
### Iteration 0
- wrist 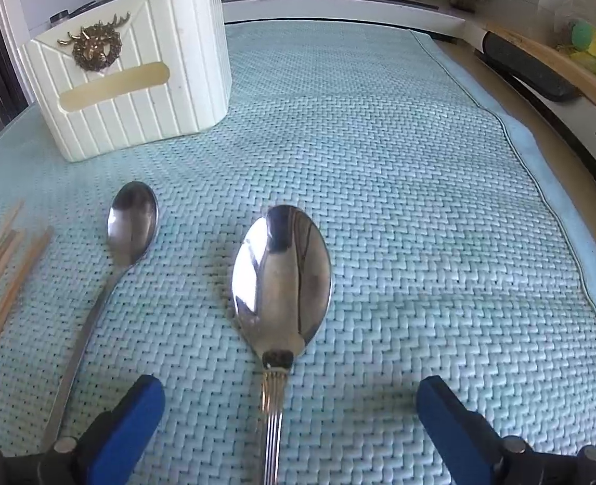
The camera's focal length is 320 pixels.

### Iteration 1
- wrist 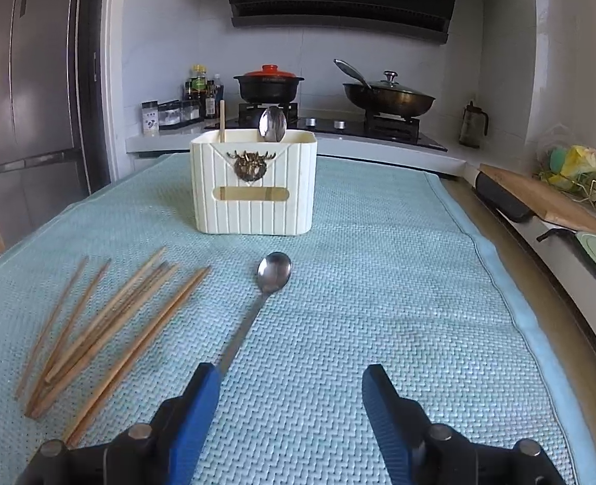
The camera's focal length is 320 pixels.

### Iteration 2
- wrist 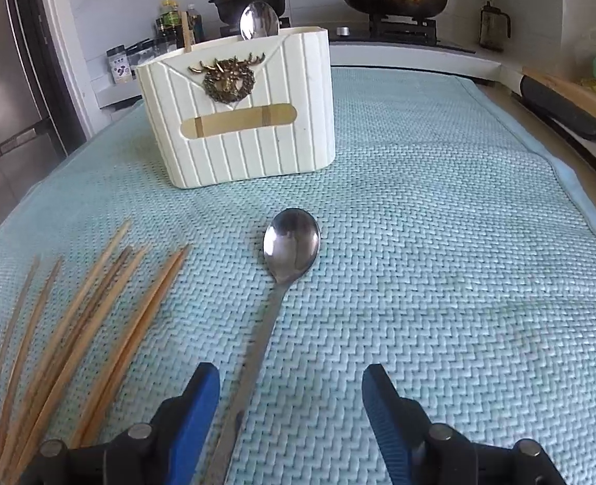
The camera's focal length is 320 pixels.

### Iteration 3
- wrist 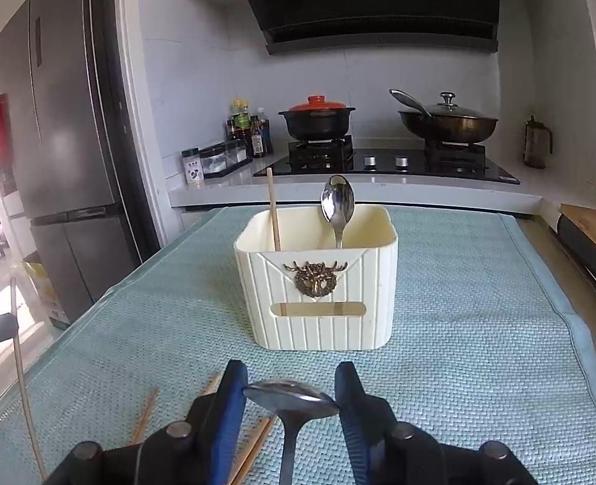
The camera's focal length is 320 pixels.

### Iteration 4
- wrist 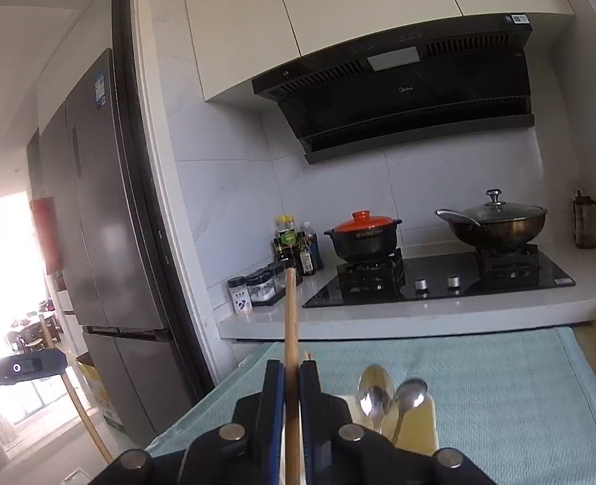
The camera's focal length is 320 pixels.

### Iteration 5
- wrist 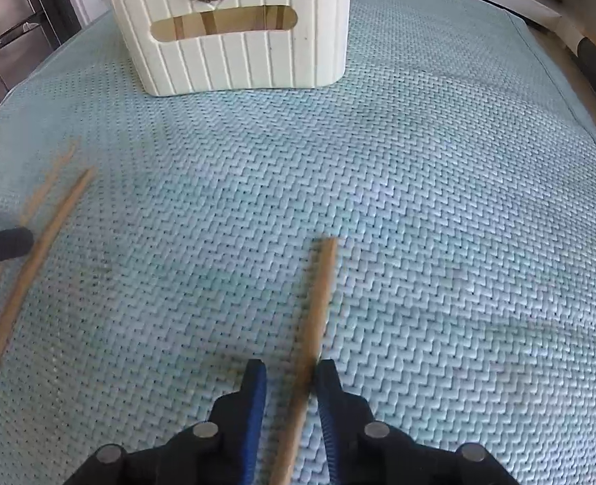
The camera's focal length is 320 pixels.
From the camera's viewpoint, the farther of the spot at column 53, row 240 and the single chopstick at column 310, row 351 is the spot at column 53, row 240.
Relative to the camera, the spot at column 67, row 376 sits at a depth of 11.5 cm.
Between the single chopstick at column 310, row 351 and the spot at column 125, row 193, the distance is 13.8 cm.
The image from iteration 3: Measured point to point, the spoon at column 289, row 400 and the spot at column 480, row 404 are 24.6 cm apart.
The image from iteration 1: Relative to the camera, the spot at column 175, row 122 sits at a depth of 101.5 cm.
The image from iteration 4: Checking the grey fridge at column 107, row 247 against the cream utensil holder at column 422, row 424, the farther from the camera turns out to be the grey fridge.
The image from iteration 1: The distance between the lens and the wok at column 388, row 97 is 90.2 cm.
